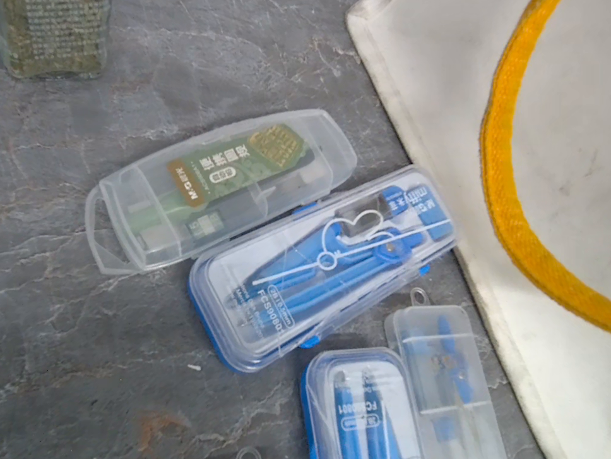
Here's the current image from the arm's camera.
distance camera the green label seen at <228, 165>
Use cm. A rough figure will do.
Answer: 19
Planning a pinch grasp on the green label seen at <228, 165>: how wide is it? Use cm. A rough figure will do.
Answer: 2
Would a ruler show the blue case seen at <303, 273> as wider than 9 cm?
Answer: No
